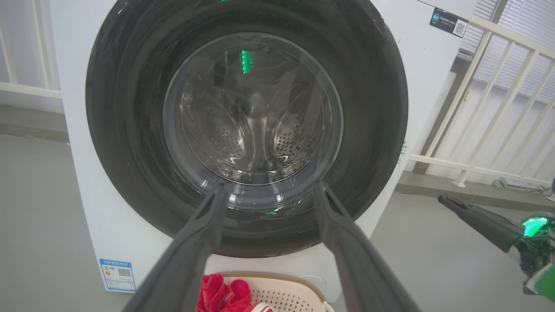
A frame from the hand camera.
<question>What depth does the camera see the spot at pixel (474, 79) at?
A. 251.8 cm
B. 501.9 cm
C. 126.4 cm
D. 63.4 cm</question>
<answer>C. 126.4 cm</answer>
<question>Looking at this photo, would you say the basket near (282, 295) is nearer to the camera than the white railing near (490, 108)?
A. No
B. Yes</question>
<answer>B. Yes</answer>
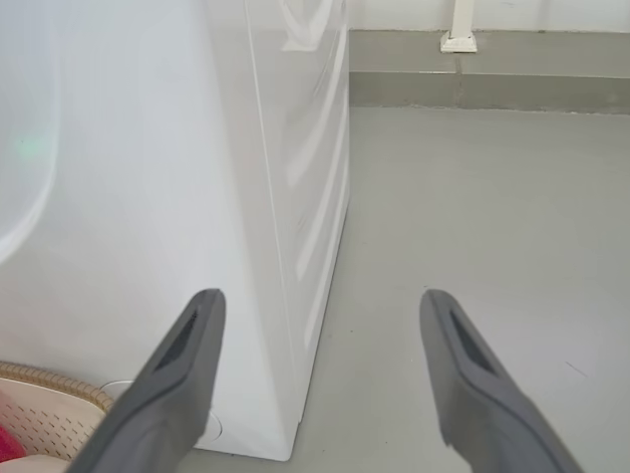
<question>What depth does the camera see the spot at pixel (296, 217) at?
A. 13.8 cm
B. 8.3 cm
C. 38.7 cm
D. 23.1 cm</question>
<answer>C. 38.7 cm</answer>
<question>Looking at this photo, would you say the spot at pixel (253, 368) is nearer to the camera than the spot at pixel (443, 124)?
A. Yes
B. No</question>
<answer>A. Yes</answer>
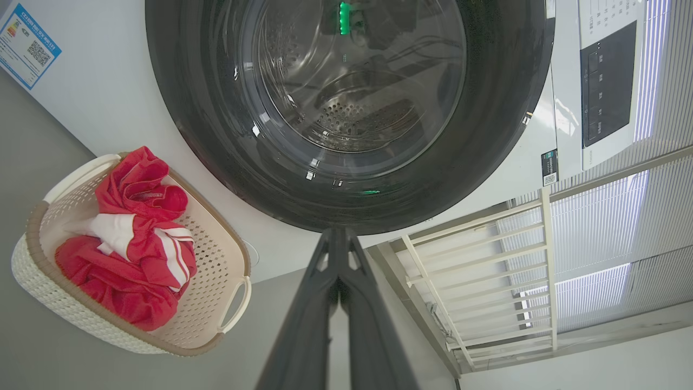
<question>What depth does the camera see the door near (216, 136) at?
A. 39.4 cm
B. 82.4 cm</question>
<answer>A. 39.4 cm</answer>
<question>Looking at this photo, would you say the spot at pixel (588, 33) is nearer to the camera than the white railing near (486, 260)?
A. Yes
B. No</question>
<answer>A. Yes</answer>
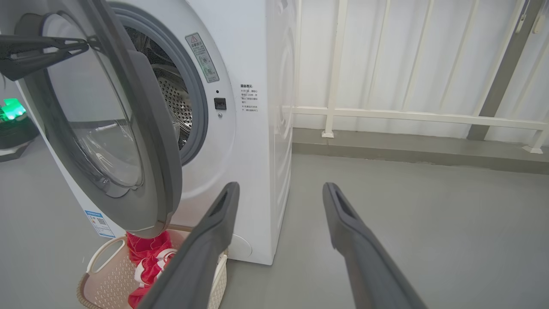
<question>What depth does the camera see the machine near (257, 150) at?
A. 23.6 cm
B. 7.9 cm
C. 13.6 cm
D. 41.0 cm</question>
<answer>D. 41.0 cm</answer>
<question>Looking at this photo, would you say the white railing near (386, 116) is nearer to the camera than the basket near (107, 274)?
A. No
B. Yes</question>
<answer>A. No</answer>
